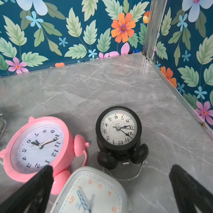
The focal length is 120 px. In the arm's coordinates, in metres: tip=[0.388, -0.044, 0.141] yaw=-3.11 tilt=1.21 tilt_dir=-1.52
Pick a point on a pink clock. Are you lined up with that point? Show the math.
Pink clock: pixel (41, 145)
Where the gripper would land, going straight down: (111, 190)
Offset right in the image ≈ -0.124 m
Offset up in the image ≈ 0.064 m
Image right, in the arm's axes = (cos(yaw), sin(yaw)) = (cos(-3.11), sin(-3.11)) = (-1.000, -0.032)
Image up, in the arm's axes = (-sin(yaw), cos(yaw)) = (0.032, -1.000)
Move = offset right · image right + offset up · image up = -0.124 · (-1.000, -0.032) + 0.064 · (0.032, -1.000) = (0.126, -0.060) m
New position = tip + move = (0.388, -0.044) + (0.126, -0.060) = (0.514, -0.104) m
Length of the move = √(0.126² + (-0.060)²) = 0.140 m
Lined up (within 0.02 m)? 0.140 ≥ 0.02, so no
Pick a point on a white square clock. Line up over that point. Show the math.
White square clock: pixel (89, 191)
Where the gripper would land, going straight down: (111, 190)
Offset right in the image ≈ -0.029 m
Offset up in the image ≈ -0.001 m
Image right, in the arm's axes = (cos(yaw), sin(yaw)) = (cos(-3.11), sin(-3.11)) = (-1.000, -0.032)
Image up, in the arm's axes = (-sin(yaw), cos(yaw)) = (0.032, -1.000)
Move = offset right · image right + offset up · image up = -0.029 · (-1.000, -0.032) + (-0.001) · (0.032, -1.000) = (0.029, 0.002) m
New position = tip + move = (0.388, -0.044) + (0.029, 0.002) = (0.417, -0.042) m
Length of the move = √(0.029² + 0.002²) = 0.029 m
Lined up before moving (within 0.02 m)? 0.029 ≥ 0.02, so no
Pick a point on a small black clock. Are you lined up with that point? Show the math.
Small black clock: pixel (119, 129)
Where the gripper would land, going straight down: (111, 190)
Offset right in the image ≈ 0.015 m
Offset up in the image ≈ 0.088 m
Image right, in the arm's axes = (cos(yaw), sin(yaw)) = (cos(-3.11), sin(-3.11)) = (-1.000, -0.032)
Image up, in the arm's axes = (-sin(yaw), cos(yaw)) = (0.032, -1.000)
Move = offset right · image right + offset up · image up = 0.015 · (-1.000, -0.032) + 0.088 · (0.032, -1.000) = (-0.012, -0.088) m
New position = tip + move = (0.388, -0.044) + (-0.012, -0.088) = (0.376, -0.132) m
Length of the move = √((-0.012)² + (-0.088)²) = 0.089 m
Lined up (within 0.02 m)? 0.089 ≥ 0.02, so no
